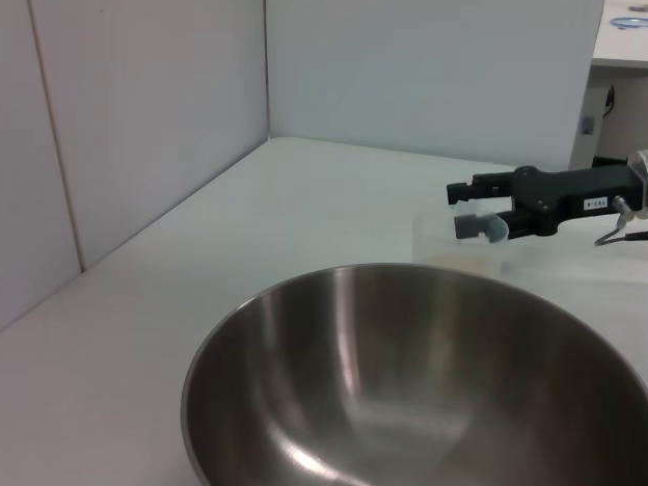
(1) If you measured straight from point x=114, y=252 to the bowl near x=410, y=389 with a ruler, what would you get in inches?
Solution: 12.8
(2) Estimate depth: the bowl near x=410, y=389. (in inches)
Solution: 16.2
(3) how far away is point x=95, y=235 from the camera in this shot
(in inches)
Solution: 22.5
(4) camera to point x=114, y=252 longer than camera to point x=486, y=54? Answer yes or no.
Solution: no
(5) What is the depth value of point x=208, y=246 in inches?
Solution: 23.9
(6) How far off is point x=454, y=407 from whoever took this picture in inches?
Solution: 15.7
(7) I want to know how far point x=104, y=162 is from the camera. (in inches)
Solution: 22.2
(8) Please give distance of point x=208, y=246 from point x=95, y=235. (in inches)
Solution: 4.0
